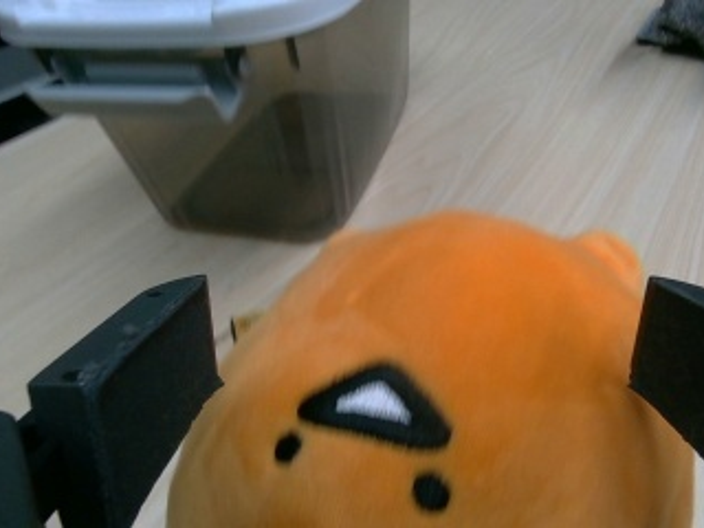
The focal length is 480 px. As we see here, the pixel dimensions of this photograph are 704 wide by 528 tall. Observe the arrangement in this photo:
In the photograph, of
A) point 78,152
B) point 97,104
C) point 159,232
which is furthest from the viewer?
point 78,152

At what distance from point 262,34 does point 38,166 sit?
31.5cm

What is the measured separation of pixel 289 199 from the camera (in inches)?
10.40

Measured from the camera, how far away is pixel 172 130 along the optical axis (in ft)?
0.809

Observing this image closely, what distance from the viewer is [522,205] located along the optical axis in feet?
0.920

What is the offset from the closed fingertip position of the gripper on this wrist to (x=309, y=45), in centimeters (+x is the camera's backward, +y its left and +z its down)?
(-8.7, 3.4, -9.8)

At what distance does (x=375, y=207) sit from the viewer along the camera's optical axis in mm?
300

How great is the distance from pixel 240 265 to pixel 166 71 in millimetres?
117

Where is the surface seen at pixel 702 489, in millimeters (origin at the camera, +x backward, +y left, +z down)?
(-158, -123, 79)

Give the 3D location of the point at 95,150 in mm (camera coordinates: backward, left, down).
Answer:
(-406, 211, -94)

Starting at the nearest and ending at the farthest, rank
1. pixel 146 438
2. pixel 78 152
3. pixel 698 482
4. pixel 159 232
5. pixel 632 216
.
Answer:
1. pixel 146 438
2. pixel 698 482
3. pixel 632 216
4. pixel 159 232
5. pixel 78 152

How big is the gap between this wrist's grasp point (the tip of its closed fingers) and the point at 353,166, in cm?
17.7

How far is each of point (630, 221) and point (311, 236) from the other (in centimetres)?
18.1

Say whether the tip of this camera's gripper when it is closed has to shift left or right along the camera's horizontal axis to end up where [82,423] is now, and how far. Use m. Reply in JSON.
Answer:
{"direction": "left", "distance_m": 0.050}

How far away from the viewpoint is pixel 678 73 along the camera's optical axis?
0.370 meters

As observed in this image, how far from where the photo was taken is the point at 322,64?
8.30 inches

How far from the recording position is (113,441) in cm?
6.6

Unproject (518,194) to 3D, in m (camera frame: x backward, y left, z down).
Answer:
(-0.289, -0.103, -0.043)

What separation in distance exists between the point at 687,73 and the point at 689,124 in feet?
0.274

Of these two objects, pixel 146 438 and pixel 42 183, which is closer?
pixel 146 438

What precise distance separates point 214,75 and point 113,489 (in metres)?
0.161

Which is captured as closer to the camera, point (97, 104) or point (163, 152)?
point (97, 104)

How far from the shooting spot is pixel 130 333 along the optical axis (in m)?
0.073

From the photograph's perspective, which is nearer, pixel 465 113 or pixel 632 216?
pixel 632 216

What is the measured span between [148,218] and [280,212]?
10.7 centimetres

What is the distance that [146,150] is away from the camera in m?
0.262

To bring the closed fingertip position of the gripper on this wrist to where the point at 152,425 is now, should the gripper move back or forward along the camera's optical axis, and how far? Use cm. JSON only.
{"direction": "back", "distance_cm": 3.6}
